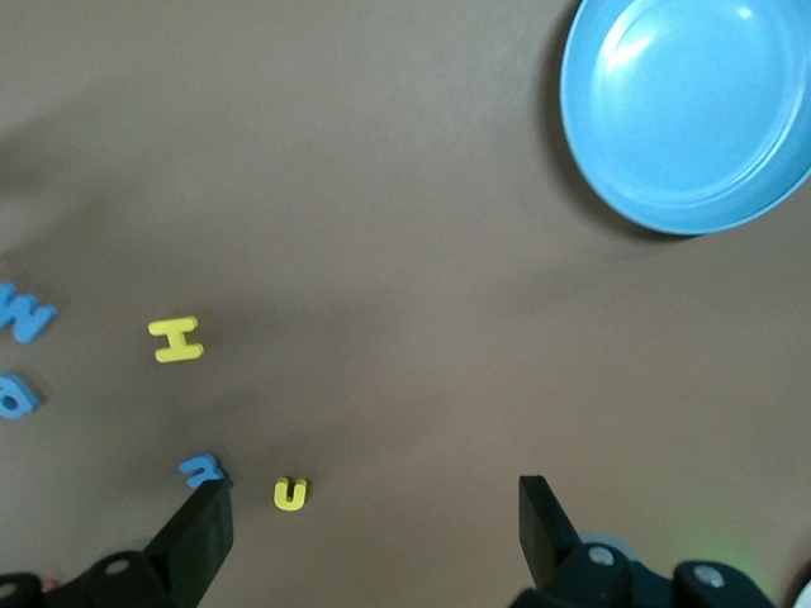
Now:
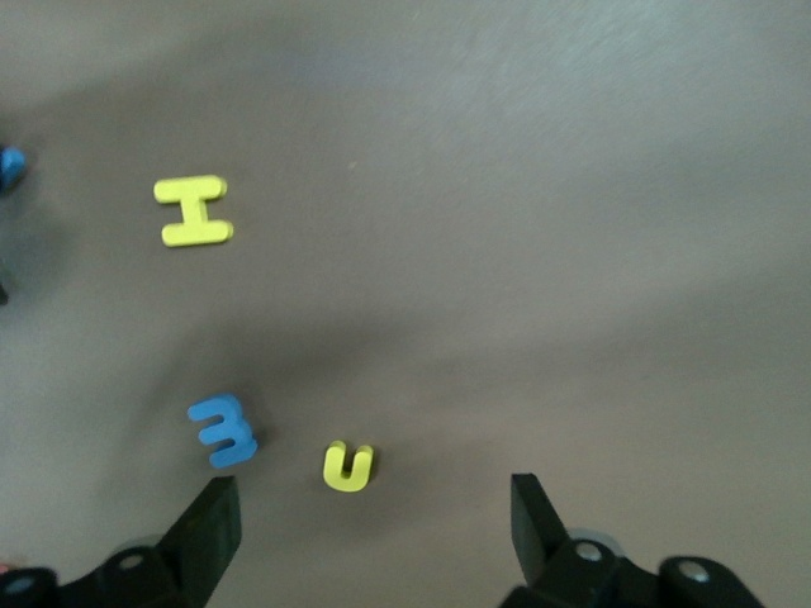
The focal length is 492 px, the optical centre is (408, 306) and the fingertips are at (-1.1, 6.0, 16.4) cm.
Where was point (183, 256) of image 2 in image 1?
[170, 368]
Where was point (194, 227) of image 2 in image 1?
[177, 350]
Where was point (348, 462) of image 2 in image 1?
[290, 490]
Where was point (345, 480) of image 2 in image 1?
[289, 503]
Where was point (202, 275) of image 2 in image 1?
[184, 379]
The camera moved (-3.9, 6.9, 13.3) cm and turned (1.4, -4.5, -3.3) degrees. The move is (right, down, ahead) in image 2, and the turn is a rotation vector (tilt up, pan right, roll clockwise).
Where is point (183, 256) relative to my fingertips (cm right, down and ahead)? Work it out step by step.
Match in image 1: (170, 368)
Lens distortion: small
Without the rotation = (170, 368) rotated by (-1.4, 4.5, 3.3) degrees = (212, 366)
Parallax in y = 366 - 256 = 110 px
Pixels from centre = 366 - 306 = 60 px
Depth = (focal length * move down - pixels from centre * move ahead) / parallax = (492 * 6.9 - 60 * 13.3) / 110 = (3394.8 - 798) / 110 = 2596.8 / 110 = 23.6 cm
Right of the camera = (x - centre x) * depth / focal length = (183 - 408) * 23.6 / 492 = -10.8 cm
Down from the camera = (y - centre y) * depth / focal length = (256 - 306) * 23.6 / 492 = -2.4 cm
Offset = (right, down, depth) - fingertips = (-10.8, -2.4, 23.6) - (-1.1, 6.0, 16.4) = (-9.7, -8.4, 7.2) cm
Between the fingers? no
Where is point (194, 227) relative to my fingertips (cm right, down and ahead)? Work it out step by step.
Match in image 1: (177, 350)
Lens distortion: small
Without the rotation = (177, 350) rotated by (-1.4, 4.5, 3.3) degrees = (220, 349)
Parallax in y = 349 - 227 = 122 px
Pixels from centre = 349 - 306 = 43 px
Depth = (focal length * move down - pixels from centre * move ahead) / parallax = (492 * 6.9 - 43 * 13.3) / 122 = (3394.8 - 571.9) / 122 = 2822.9 / 122 = 23.1 cm
Right of the camera = (x - centre x) * depth / focal length = (194 - 408) * 23.1 / 492 = -10.0 cm
Down from the camera = (y - centre y) * depth / focal length = (227 - 306) * 23.1 / 492 = -3.7 cm
Offset = (right, down, depth) - fingertips = (-10.0, -3.7, 23.1) - (-1.1, 6.0, 16.4) = (-8.9, -9.7, 6.7) cm
Between the fingers? no
